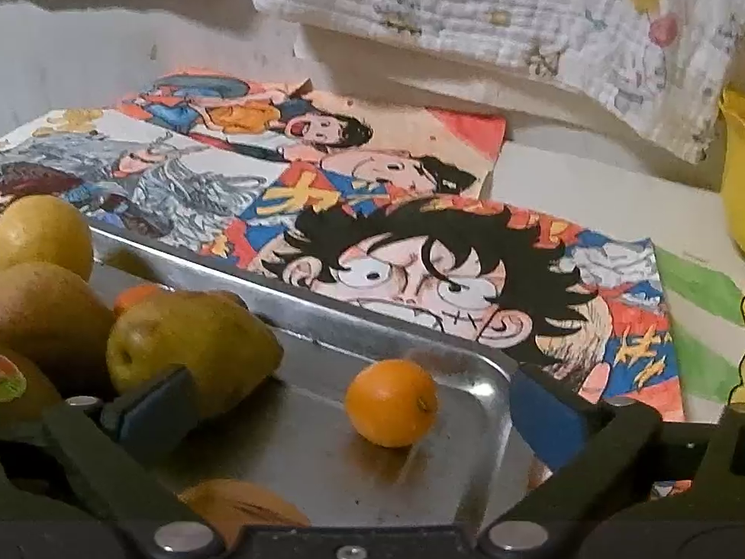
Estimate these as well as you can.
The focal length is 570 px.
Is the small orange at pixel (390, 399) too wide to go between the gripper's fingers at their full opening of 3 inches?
no
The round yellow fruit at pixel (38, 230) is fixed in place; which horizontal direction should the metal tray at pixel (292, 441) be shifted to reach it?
left
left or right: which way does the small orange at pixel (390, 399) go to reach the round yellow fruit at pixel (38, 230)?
left
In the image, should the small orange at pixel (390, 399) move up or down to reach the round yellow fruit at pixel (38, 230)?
up
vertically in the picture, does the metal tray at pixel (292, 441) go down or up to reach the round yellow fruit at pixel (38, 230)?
up
